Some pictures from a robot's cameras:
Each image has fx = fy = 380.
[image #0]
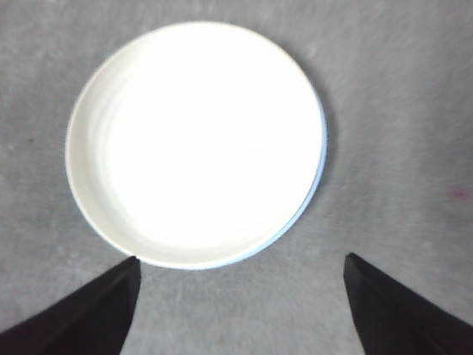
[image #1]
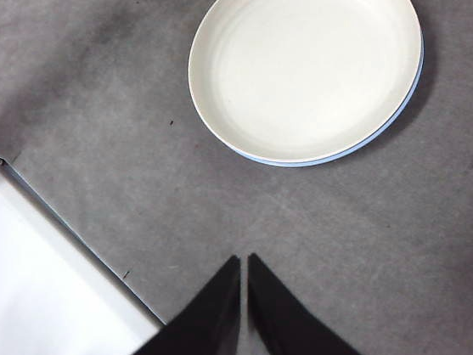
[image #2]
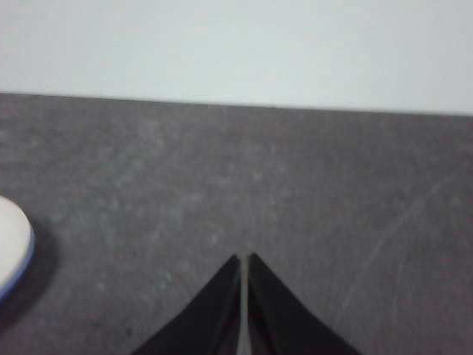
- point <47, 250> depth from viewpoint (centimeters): 35.3
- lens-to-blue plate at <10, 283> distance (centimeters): 28.1
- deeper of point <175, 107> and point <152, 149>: point <175, 107>
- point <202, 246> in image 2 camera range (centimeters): 35.8
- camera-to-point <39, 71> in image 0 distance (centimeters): 39.4
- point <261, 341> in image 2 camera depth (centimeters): 9.4
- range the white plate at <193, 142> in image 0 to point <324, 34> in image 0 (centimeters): 15.2
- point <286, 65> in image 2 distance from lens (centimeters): 68.4
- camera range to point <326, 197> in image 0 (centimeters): 30.2
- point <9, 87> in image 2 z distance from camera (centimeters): 77.1
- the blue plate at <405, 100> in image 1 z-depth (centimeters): 29.5
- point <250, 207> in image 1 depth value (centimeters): 34.6
